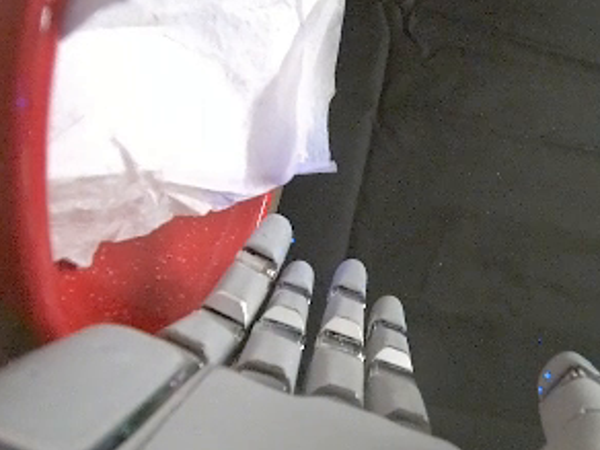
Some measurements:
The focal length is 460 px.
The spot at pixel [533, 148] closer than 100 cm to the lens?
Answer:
Yes
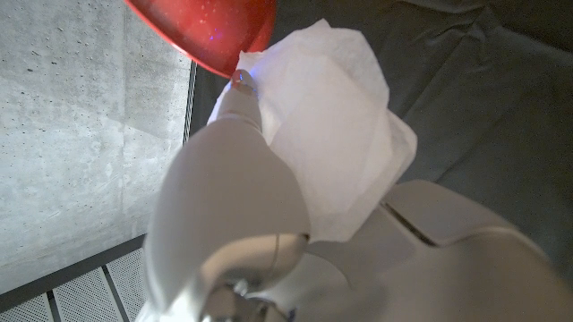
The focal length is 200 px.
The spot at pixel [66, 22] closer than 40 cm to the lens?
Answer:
No
